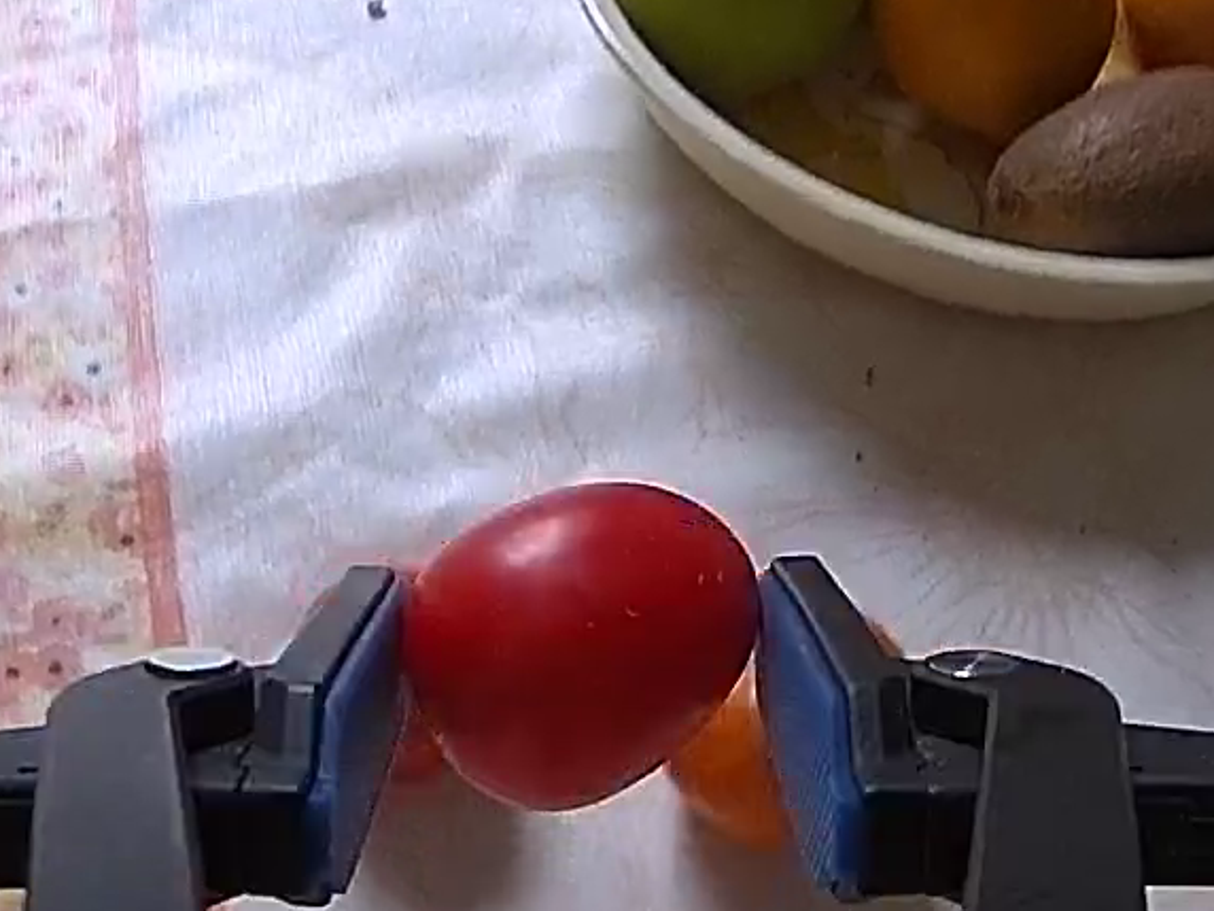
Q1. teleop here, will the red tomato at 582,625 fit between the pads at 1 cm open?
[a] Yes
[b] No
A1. b

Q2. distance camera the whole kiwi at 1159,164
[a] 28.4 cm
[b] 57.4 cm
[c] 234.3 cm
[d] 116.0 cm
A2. a

